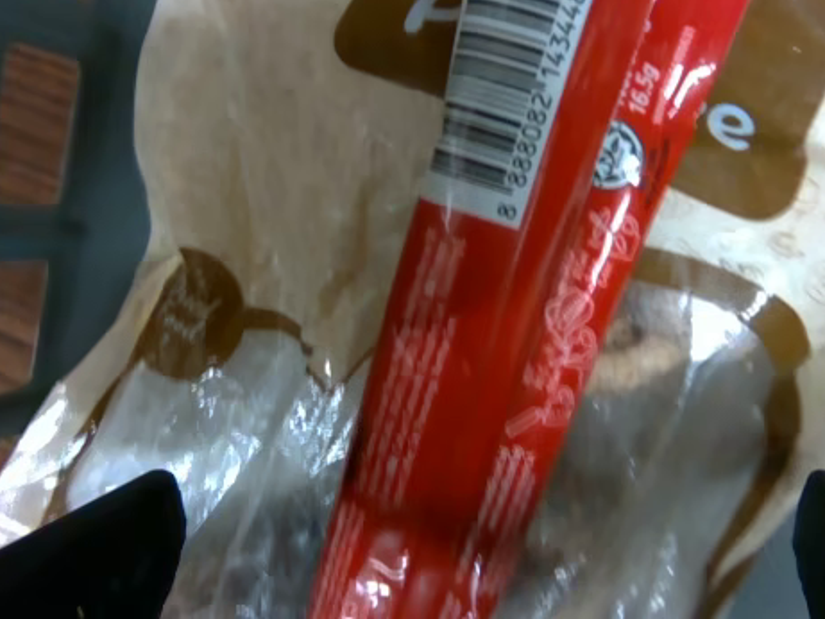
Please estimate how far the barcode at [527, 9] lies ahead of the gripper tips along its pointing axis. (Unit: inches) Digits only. 0.4
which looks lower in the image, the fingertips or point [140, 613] point [140, 613]
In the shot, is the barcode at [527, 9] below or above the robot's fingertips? above
